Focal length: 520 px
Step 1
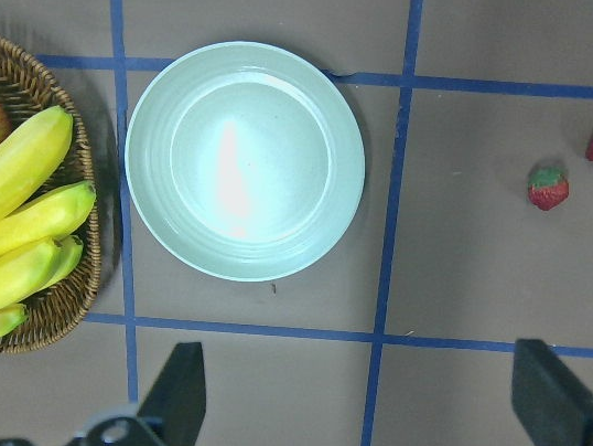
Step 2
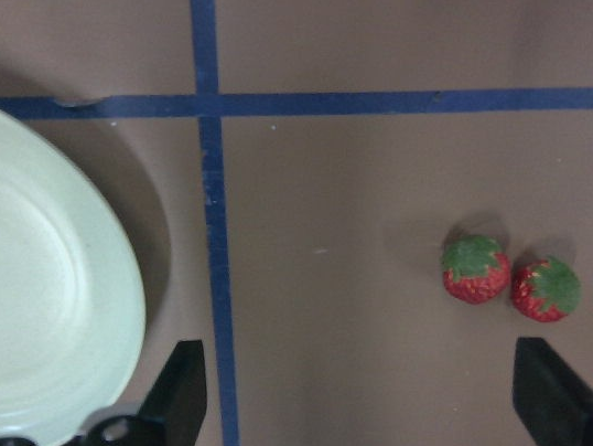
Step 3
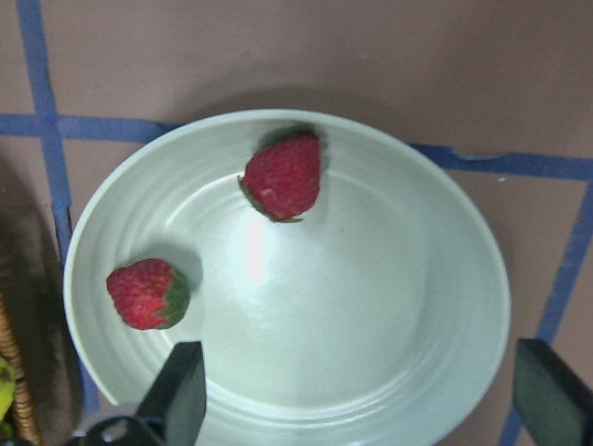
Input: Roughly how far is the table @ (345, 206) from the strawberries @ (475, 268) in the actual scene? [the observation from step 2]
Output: 6.6cm
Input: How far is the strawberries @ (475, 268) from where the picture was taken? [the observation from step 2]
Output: 23.3cm
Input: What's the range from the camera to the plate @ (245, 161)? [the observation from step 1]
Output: 44.4cm
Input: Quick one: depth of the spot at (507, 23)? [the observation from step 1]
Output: 40.0cm
